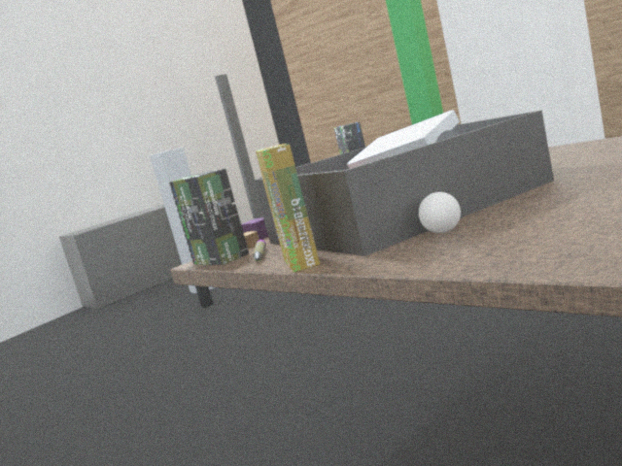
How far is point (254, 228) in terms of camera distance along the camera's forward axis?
110.7 centimetres

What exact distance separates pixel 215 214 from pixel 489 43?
2.028 metres

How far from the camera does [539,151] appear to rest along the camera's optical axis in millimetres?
952

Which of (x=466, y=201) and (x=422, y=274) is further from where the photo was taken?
(x=466, y=201)

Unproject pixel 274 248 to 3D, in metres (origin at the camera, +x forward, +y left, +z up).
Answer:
(1.004, 0.063, -0.026)

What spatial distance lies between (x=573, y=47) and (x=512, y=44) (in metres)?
0.244

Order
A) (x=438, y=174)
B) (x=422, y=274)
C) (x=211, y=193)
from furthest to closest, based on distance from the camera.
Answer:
(x=211, y=193) > (x=438, y=174) > (x=422, y=274)

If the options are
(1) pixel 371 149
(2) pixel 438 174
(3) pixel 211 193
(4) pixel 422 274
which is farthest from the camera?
(1) pixel 371 149

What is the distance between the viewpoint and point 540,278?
54.4 centimetres

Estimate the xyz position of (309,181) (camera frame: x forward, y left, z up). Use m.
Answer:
(0.857, 0.002, 0.077)

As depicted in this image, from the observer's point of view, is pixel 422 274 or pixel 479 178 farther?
pixel 479 178

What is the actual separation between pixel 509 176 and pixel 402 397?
0.901 m

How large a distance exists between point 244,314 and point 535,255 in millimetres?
2275

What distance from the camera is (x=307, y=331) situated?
2337mm

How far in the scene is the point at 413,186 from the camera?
826mm

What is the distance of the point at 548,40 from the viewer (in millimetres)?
2380

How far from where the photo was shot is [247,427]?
168.2cm

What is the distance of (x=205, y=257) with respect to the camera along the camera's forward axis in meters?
1.000

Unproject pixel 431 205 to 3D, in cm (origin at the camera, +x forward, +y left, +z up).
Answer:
(78.6, -16.4, 3.8)

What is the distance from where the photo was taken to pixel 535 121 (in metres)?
0.945

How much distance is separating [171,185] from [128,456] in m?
1.042

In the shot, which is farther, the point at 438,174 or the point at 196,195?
the point at 196,195

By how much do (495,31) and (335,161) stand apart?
1.775 meters
